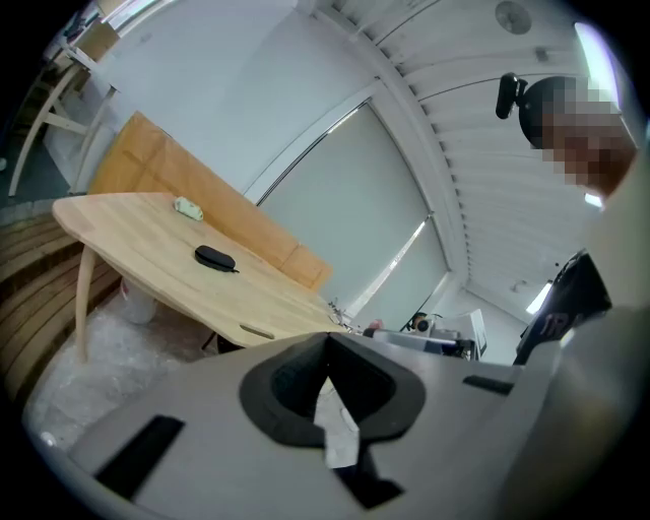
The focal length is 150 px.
nearest to cam (the spot at pixel (x=219, y=234)|the spot at pixel (x=464, y=248)) = the spot at pixel (x=219, y=234)
depth at the spot at pixel (x=355, y=273) = 1.702 metres
est. distance the spot at pixel (x=295, y=142) to the spot at pixel (x=355, y=273) = 1.384 metres
